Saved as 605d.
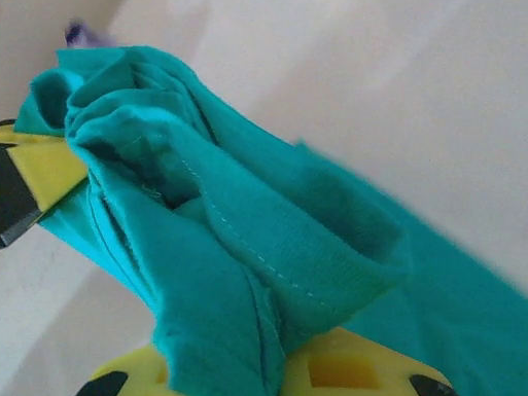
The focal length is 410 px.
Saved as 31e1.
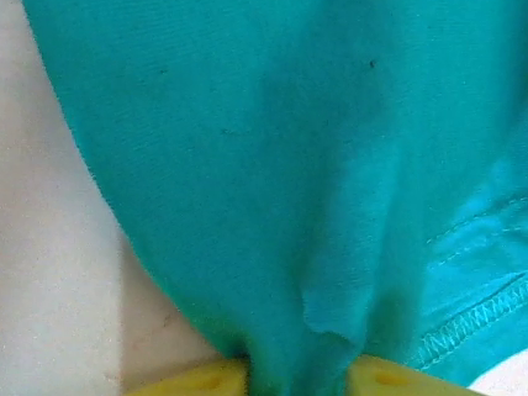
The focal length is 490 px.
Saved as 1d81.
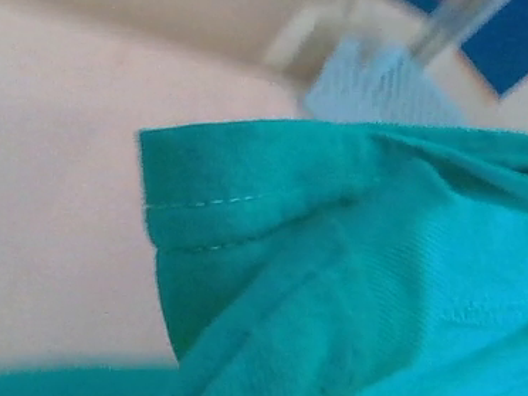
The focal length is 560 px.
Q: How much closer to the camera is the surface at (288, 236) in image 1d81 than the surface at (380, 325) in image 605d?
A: 0.158 m
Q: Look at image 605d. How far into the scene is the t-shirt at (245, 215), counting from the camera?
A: around 0.072 m
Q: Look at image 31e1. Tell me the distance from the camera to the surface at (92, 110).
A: around 0.077 m
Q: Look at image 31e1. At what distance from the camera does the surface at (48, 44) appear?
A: around 0.075 m
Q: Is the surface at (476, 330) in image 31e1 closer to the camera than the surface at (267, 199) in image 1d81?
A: no
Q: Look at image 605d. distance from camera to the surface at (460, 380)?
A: around 0.216 m
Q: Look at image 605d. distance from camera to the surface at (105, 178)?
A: around 0.080 m
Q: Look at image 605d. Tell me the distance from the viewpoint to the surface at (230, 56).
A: around 0.431 m
